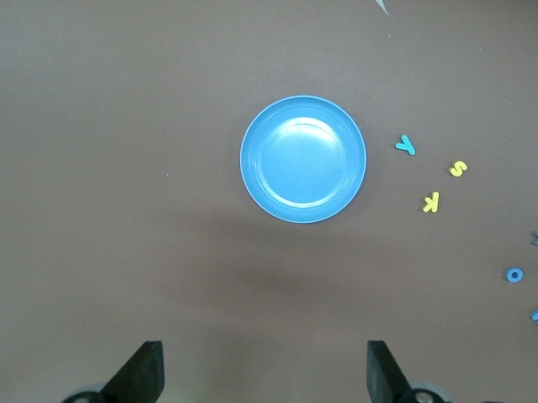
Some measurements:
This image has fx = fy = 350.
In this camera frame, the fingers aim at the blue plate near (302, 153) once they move up.
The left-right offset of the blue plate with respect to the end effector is 3.2cm right.
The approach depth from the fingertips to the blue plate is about 40.4cm.
